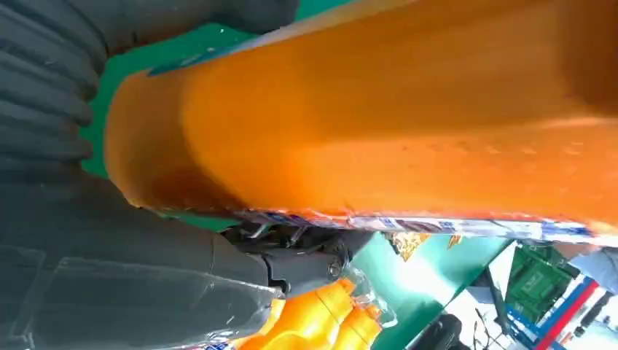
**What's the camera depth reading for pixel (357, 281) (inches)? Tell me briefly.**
Pixel (357, 281) has a depth from the camera of 13.8 inches.

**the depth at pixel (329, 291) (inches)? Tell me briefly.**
Seen from the camera, pixel (329, 291) lies at a depth of 13.3 inches.

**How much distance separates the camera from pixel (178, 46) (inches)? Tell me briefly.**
Seen from the camera, pixel (178, 46) lies at a depth of 7.5 inches.

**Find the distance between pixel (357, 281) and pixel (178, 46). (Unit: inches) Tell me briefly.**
A string stretched from pixel (357, 281) to pixel (178, 46) would measure 11.2 inches.

